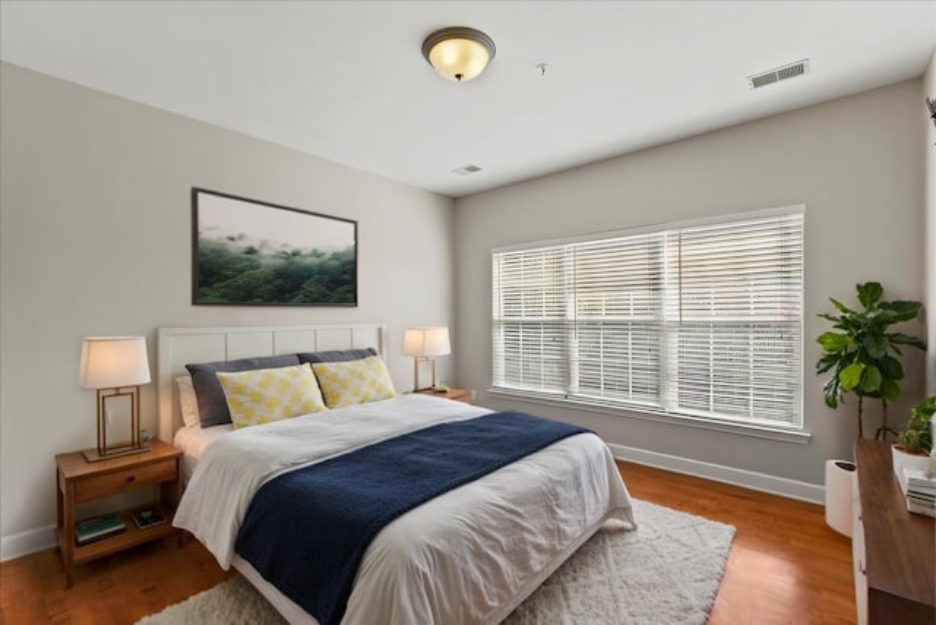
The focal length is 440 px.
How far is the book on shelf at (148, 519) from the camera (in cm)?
252.0
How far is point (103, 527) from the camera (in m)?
2.357
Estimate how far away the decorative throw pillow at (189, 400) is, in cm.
283.5
